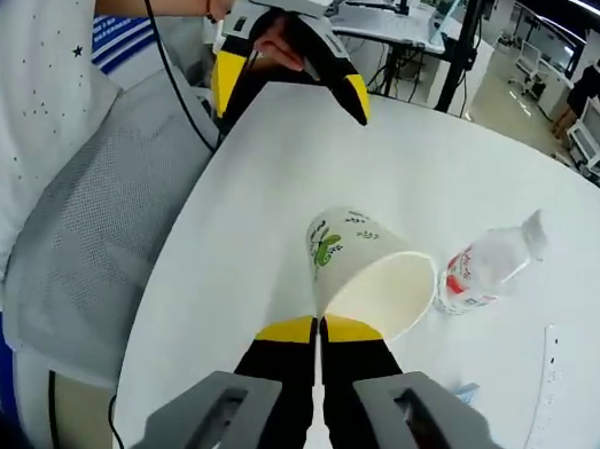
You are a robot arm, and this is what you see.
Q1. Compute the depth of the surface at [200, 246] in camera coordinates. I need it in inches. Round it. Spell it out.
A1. eleven inches

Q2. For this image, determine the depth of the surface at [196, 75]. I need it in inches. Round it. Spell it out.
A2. thirty-three inches

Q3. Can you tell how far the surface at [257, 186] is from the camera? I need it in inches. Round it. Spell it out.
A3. thirteen inches

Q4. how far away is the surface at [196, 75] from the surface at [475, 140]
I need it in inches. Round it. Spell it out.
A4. forty-one inches

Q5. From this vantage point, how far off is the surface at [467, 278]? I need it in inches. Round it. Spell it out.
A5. six inches

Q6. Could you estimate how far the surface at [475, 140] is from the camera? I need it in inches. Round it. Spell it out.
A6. fifteen inches

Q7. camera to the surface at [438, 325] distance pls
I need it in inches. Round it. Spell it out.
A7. nine inches

